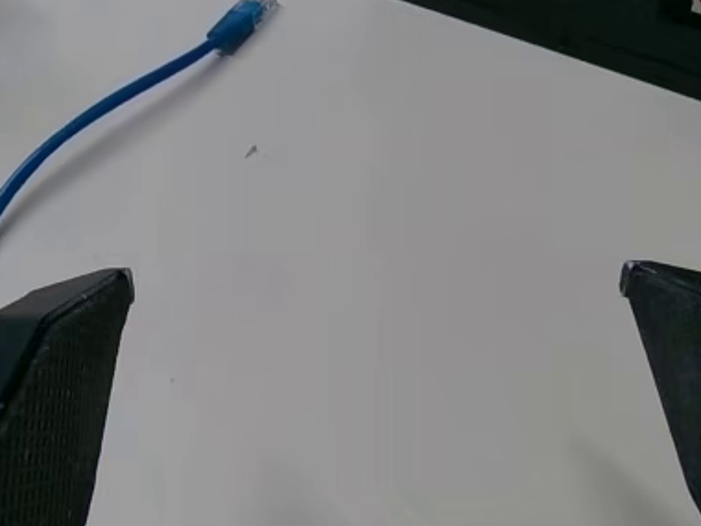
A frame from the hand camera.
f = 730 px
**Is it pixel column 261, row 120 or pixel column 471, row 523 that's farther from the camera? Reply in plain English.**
Probably pixel column 261, row 120.

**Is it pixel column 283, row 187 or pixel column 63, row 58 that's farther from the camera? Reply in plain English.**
Probably pixel column 63, row 58.

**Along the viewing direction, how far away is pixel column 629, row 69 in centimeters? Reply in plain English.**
26.6 centimetres, roughly.

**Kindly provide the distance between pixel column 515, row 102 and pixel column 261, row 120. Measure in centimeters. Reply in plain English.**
9.2 centimetres

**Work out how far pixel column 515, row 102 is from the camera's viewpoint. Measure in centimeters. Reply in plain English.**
Pixel column 515, row 102 sits about 26.3 centimetres away.

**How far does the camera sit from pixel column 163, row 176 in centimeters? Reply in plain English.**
Depth: 24.2 centimetres.

